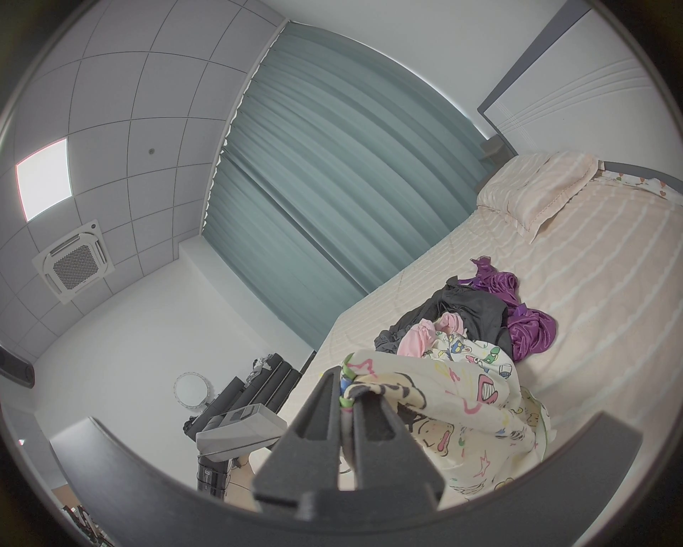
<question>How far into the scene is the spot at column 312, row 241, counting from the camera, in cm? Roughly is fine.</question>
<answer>197 centimeters</answer>
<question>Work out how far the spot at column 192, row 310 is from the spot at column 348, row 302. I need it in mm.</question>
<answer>2452 millimeters</answer>
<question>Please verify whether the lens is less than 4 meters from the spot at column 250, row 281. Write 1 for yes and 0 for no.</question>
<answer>1</answer>
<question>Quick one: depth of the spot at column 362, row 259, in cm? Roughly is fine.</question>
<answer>183 centimeters</answer>
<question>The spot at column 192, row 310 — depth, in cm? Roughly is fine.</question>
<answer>239 centimeters</answer>
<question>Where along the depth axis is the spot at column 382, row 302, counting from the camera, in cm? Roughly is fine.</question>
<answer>120 centimeters</answer>
